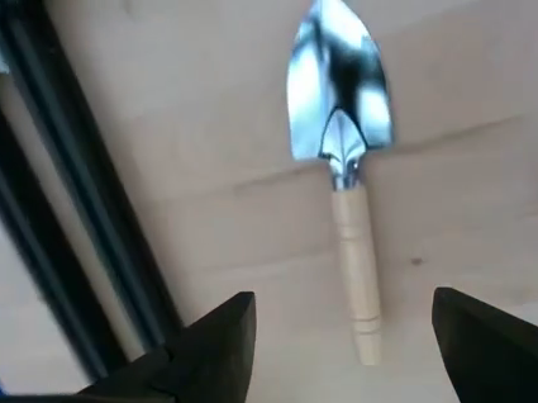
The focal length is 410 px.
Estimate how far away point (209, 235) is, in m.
0.24
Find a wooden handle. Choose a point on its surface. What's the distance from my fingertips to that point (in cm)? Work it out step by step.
Where the fingertips would meet: at (341, 304), depth ≈ 11.0 cm
Wooden handle: at (352, 216), depth ≈ 20.6 cm
Forward = object depth - fingertip depth = 20.6 - 11.0 = 9.6 cm
Right of the fingertips ≈ 1.5 cm
Down from the fingertips ≈ -2.7 cm
Distance = √(forward² + right² + down²) = √(9.6² + 1.5² + (-2.7)²) = 10.1 cm
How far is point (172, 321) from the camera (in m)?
0.26
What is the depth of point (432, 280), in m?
0.22
